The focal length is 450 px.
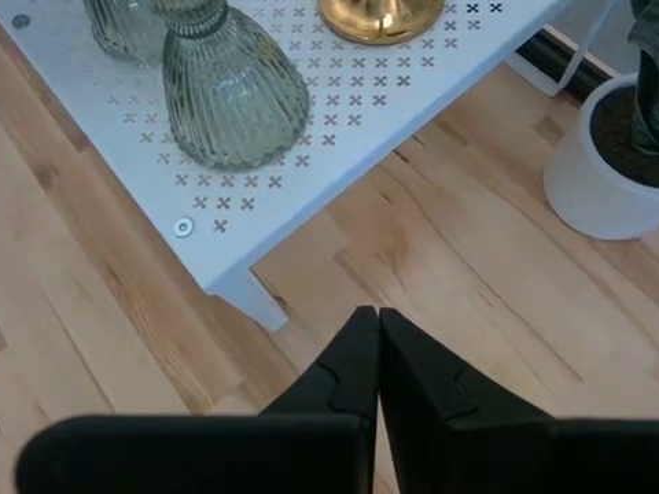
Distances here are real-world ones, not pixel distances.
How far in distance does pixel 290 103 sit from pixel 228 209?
0.177ft

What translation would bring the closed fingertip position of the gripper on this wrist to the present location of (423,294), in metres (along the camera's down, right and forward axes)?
(0.016, 0.059, 0.229)

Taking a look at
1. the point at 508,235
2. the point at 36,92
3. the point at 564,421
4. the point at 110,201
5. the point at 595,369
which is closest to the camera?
the point at 564,421

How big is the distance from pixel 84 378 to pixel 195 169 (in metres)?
0.227

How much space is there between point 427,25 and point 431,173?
0.526 feet

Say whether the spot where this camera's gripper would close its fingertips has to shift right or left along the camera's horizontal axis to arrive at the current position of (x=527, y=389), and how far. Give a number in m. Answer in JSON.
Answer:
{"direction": "right", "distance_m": 0.126}

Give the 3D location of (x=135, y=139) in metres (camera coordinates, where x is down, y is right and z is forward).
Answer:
(-0.053, -0.096, 0.222)

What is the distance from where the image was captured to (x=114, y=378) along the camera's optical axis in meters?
0.341

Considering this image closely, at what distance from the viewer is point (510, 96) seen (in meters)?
0.387

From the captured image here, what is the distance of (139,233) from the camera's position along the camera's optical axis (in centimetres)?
37.8

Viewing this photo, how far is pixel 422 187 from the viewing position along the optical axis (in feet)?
1.205

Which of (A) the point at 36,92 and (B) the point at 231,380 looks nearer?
(B) the point at 231,380

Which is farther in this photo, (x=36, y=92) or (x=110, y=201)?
(x=36, y=92)

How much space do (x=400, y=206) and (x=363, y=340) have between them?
0.950 feet

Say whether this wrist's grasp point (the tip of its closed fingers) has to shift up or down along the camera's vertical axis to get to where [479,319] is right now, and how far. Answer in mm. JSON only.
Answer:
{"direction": "down", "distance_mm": 34}

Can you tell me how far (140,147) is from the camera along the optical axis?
220mm

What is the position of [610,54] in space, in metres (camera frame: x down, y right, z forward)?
(-0.154, 0.224, 0.352)

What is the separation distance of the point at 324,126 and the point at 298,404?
17.0 centimetres

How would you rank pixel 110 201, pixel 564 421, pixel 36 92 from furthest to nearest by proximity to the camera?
1. pixel 36 92
2. pixel 110 201
3. pixel 564 421

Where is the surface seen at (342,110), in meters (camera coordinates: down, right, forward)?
(-0.065, 0.006, 0.214)

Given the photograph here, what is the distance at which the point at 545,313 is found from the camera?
0.324 meters

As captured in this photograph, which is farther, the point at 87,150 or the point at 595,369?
the point at 87,150

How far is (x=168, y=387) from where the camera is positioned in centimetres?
33.4

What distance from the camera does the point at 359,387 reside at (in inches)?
2.57

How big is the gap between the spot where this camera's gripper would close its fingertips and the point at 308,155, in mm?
118

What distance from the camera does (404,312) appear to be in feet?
1.099

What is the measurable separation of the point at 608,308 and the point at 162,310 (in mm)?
337
